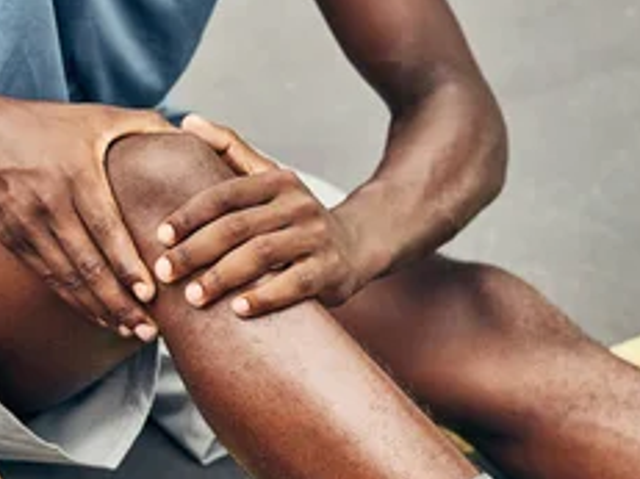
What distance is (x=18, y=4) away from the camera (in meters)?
3.16

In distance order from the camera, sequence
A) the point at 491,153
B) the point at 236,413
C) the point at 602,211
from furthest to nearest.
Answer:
the point at 602,211 → the point at 491,153 → the point at 236,413

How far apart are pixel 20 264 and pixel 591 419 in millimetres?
866

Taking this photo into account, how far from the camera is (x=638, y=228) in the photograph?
423 cm

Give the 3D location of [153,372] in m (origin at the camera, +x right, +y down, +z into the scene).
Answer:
(-0.24, 0.20, 3.30)

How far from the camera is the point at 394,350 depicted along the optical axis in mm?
3355

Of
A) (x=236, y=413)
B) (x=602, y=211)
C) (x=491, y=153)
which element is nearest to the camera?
(x=236, y=413)

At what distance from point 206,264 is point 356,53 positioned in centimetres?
86

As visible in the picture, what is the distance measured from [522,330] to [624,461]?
0.25 metres

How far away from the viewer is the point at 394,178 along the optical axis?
3.27 meters

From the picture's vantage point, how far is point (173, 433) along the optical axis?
3.64 metres

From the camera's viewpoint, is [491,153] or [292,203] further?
[491,153]

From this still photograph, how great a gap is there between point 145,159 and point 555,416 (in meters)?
0.82

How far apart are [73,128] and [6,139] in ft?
0.31

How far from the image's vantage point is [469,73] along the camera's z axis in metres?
3.48

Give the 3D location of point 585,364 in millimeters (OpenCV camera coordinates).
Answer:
(392, 184, 3321)

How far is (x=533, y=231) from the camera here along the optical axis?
4.22 m

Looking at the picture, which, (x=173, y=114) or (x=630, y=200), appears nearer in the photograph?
(x=173, y=114)

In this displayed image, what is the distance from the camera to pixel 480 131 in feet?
11.2

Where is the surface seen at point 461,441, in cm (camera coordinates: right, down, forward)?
(23, 32, 360)

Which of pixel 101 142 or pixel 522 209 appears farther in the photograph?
pixel 522 209

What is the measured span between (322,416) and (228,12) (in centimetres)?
232

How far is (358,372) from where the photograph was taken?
2.74m
